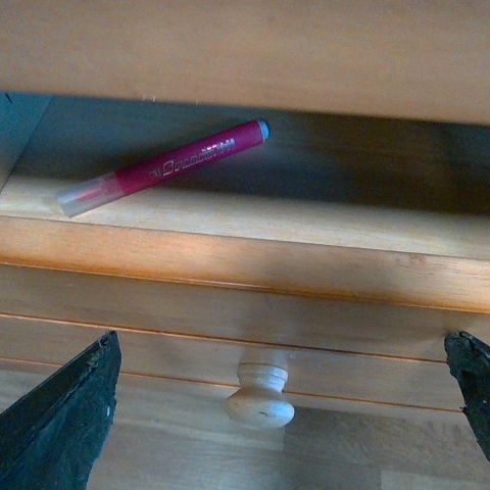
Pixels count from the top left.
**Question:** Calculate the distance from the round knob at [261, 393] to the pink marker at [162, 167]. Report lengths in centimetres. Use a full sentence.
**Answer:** A straight line from the round knob to the pink marker would be 14.9 cm long.

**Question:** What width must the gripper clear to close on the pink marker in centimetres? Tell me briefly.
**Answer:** Width-wise, the pink marker comes in at 1.4 cm.

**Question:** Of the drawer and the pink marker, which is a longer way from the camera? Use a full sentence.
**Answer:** Comparing the drawer with the pink marker, the object at greater depth is the pink marker.

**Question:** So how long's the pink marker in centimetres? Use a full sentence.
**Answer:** Taking its longest dimension, the pink marker measures about 12.6 cm.

